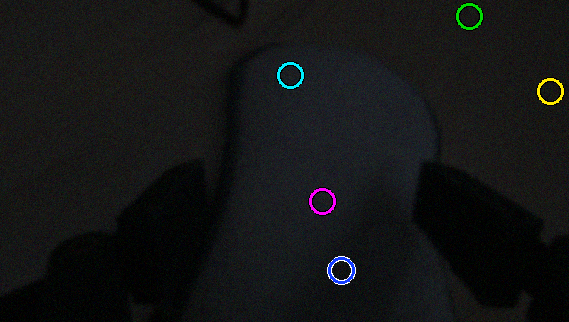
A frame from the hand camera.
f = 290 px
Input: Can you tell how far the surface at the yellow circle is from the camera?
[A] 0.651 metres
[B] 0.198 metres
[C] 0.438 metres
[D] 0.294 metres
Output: B
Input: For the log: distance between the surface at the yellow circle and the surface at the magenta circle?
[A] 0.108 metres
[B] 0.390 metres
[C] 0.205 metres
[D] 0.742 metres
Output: C
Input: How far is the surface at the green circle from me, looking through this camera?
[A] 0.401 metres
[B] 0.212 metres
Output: B
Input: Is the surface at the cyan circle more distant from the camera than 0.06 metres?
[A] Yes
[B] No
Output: A
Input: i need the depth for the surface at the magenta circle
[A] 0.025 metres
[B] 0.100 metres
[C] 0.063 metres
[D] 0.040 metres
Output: B
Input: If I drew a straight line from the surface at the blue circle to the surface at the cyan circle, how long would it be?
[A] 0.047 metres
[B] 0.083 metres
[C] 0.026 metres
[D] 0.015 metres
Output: B
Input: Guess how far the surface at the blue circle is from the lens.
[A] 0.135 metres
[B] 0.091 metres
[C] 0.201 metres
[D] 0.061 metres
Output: B
